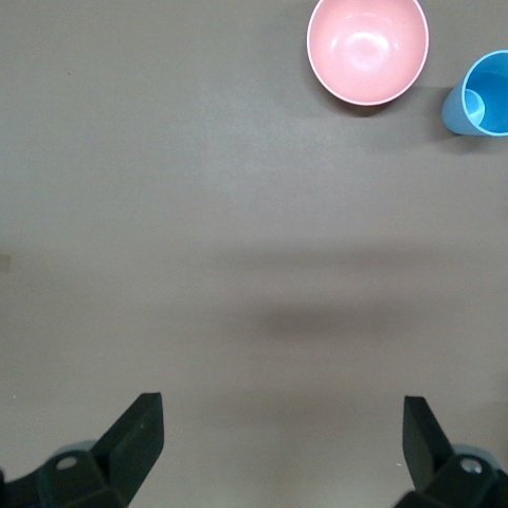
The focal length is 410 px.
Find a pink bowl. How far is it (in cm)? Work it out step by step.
Position in the image: (366, 44)
Endpoints: (308, 52), (427, 52)
Size in the image = 427 - 308 = 119 px
Real size: about 13.4 cm
Distance = focal length * real size / size in the image = 410 * 13.4 / 119 = 46.2 cm
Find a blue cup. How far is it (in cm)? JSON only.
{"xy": [495, 101], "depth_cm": 48.7}
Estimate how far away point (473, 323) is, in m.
0.568
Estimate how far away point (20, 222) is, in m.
0.530
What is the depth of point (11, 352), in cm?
56.1
